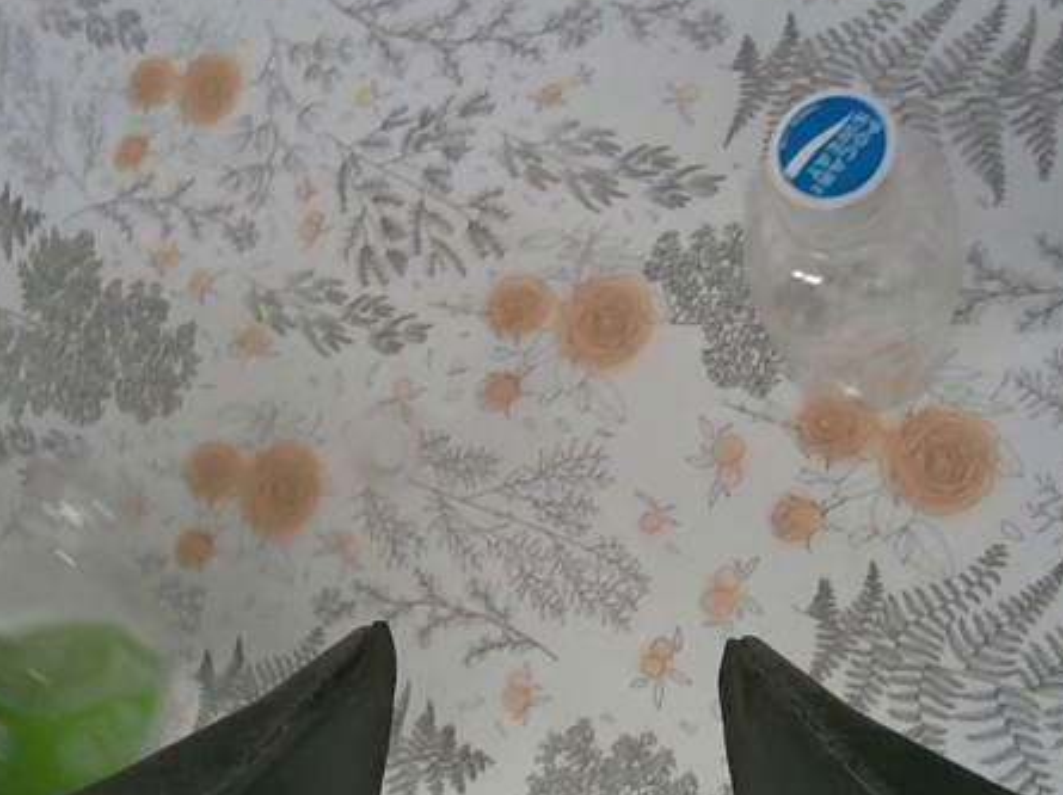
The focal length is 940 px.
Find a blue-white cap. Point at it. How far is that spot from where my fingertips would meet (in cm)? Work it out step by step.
Where the fingertips would meet: pixel (555, 652), depth ≈ 14.9 cm
Blue-white cap: pixel (834, 142), depth ≈ 21.4 cm
Forward = object depth − fingertip depth = 21.4 − 14.9 = 6.5 cm
Right of the fingertips ≈ 6.3 cm
Down from the fingertips ≈ -10.8 cm
Distance = √(forward² + right² + down²) = √(6.5² + 6.3² + (-10.8)²) = 14.1 cm
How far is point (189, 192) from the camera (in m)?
0.484
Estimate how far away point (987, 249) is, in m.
0.354
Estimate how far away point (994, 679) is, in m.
0.338
